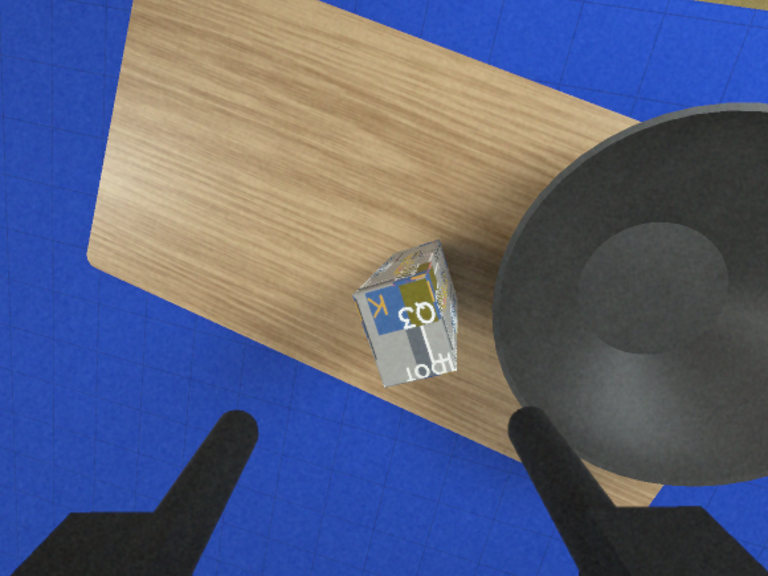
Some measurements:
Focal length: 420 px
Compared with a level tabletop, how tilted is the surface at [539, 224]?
50°

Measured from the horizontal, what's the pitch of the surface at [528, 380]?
50°

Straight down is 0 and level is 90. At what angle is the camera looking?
16°

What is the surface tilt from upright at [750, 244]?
51°

